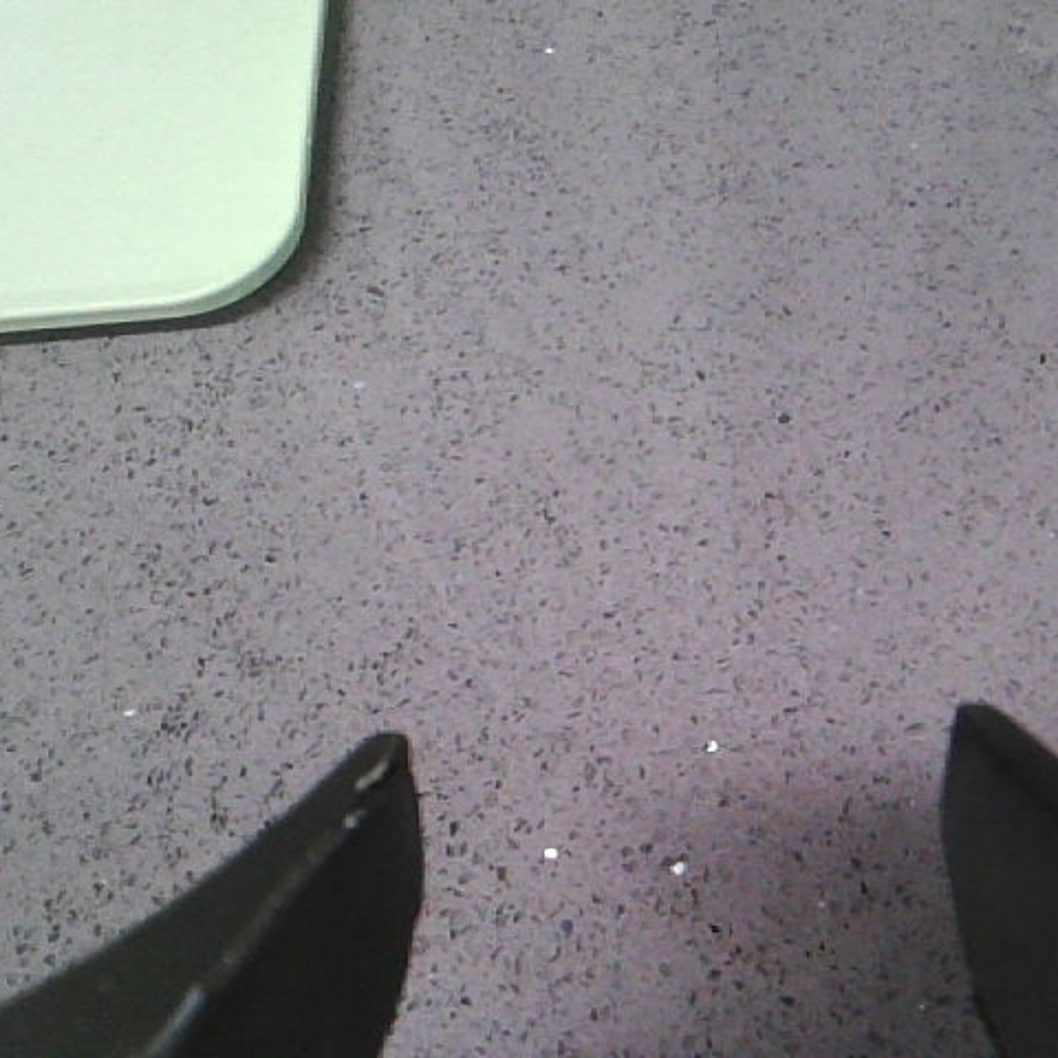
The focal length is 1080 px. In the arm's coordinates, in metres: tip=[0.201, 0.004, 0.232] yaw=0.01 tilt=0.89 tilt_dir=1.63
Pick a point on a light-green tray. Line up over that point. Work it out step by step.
Light-green tray: pixel (139, 126)
Where the gripper would land: (741, 968)
Offset right in the image ≈ -0.180 m
Offset up in the image ≈ 0.253 m
Image right, in the arm's axes = (cos(yaw), sin(yaw)) = (cos(0.01), sin(0.01)) = (1.000, 0.010)
Image up, in the arm's axes = (-sin(yaw), cos(yaw)) = (-0.010, 1.000)
Move = offset right × image right + offset up × image up = -0.180 × (1.000, 0.010) + 0.253 × (-0.010, 1.000) = (-0.183, 0.251) m
New position = tip + move = (0.201, 0.004) + (-0.183, 0.251) = (0.018, 0.255) m
Distance to move = √((-0.183)² + 0.251²) = 0.311 m
Lined up before moving (within 0.02 m)? 0.311 ≥ 0.02, so no
